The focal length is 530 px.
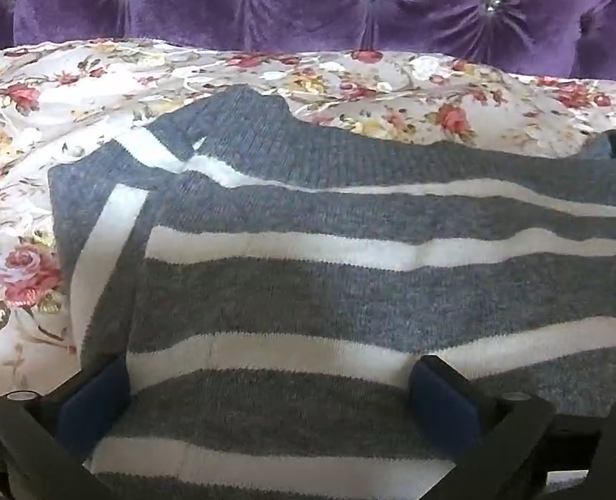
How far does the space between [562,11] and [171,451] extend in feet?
1.405

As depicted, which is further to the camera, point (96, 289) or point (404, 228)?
point (404, 228)

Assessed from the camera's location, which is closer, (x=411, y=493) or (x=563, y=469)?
(x=563, y=469)

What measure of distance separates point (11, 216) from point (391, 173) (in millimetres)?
152

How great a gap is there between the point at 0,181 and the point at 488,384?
203 millimetres

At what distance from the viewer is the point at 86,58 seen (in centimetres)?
30.0

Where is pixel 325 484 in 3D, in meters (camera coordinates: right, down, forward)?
(0.005, 0.053, 0.112)

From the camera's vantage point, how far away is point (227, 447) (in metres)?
0.115

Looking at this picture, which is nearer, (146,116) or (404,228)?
(404,228)

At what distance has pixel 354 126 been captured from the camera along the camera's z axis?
26.3 cm

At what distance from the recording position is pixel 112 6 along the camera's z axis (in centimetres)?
35.3

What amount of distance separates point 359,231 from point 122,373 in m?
0.093

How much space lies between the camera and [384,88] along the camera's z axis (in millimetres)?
323

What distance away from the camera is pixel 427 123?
0.278 m

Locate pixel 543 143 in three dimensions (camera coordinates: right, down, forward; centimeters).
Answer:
(14.1, -6.3, 29.2)

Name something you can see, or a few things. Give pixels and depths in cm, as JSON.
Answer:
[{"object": "grey-and-white striped sweater", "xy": [454, 273], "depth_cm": 17.0}]

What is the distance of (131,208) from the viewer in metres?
0.181

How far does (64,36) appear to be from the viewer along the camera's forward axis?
0.353m
